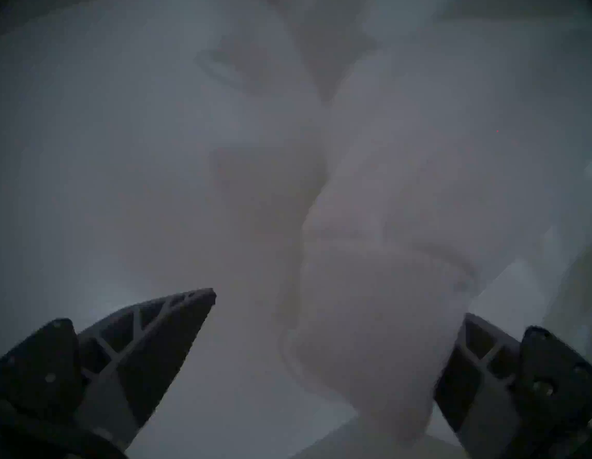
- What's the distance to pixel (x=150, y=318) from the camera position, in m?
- Around 0.081 m.
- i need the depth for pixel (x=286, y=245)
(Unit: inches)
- Its depth is about 15.8 in.
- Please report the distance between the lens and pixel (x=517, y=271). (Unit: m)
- 0.273 m from the camera.
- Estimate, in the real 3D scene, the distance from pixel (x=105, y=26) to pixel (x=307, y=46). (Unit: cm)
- Roughly 42.9 cm.
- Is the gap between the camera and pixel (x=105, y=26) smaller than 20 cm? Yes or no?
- No
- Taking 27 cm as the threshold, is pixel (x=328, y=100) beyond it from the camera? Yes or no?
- Yes
